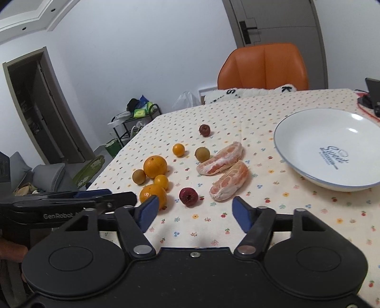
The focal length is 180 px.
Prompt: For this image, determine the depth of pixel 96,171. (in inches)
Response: 81 inches

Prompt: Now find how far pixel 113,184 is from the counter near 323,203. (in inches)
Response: 14 inches

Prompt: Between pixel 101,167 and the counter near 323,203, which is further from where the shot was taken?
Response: pixel 101,167

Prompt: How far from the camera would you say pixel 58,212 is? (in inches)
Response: 5 inches

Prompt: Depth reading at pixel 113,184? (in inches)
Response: 13 inches

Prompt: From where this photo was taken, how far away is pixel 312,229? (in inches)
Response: 3 inches

